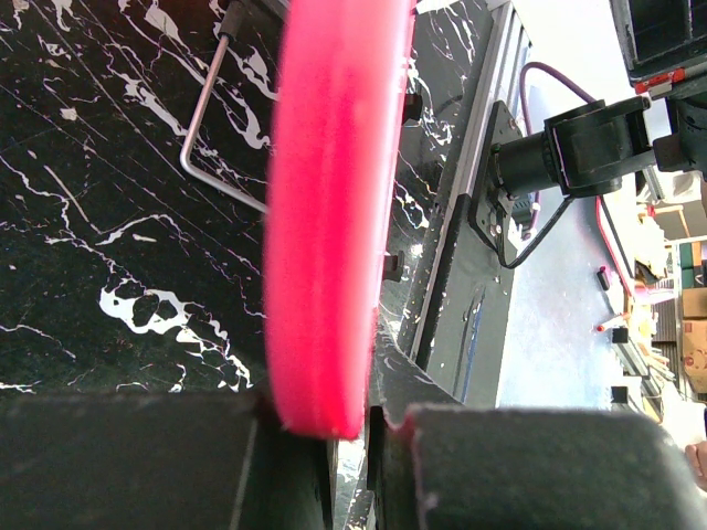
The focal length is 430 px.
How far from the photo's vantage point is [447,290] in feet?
1.326

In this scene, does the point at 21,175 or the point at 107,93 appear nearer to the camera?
the point at 21,175

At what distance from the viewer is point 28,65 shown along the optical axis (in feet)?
0.618

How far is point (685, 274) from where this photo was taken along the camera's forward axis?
126.58 inches

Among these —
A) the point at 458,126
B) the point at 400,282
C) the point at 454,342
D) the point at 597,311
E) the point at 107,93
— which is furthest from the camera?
the point at 597,311

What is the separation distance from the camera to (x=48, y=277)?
0.601ft

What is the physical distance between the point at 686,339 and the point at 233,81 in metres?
3.784

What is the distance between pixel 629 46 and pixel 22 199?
0.280m

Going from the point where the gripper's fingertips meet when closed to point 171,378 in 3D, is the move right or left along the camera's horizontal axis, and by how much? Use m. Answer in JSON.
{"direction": "left", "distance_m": 0.090}

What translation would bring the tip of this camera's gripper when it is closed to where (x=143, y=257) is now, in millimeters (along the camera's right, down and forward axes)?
(-103, -25, 63)

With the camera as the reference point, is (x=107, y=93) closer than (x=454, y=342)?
Yes

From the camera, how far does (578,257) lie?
0.692 m

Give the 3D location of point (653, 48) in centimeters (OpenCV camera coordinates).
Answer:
(13.8, -10.3, 19.7)

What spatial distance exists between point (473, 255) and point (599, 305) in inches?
16.99

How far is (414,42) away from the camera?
0.425 metres

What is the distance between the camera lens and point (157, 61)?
231mm

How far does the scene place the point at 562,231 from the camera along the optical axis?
0.653 m

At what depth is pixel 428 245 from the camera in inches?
15.71

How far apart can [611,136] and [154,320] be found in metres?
0.411

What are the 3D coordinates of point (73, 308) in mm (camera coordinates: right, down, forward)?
(-124, 17, 188)

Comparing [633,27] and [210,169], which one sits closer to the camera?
[633,27]

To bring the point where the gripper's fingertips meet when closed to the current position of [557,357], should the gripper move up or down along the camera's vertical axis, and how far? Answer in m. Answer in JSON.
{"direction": "down", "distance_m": 0.098}

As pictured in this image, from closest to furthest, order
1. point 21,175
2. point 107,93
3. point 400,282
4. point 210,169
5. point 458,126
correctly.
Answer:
1. point 21,175
2. point 107,93
3. point 210,169
4. point 400,282
5. point 458,126

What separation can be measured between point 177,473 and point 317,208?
0.099ft

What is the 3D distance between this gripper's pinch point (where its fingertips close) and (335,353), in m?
0.096

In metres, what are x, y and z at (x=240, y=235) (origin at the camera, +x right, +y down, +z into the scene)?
(-0.068, -0.020, 0.254)

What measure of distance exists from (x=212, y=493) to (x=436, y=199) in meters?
0.403
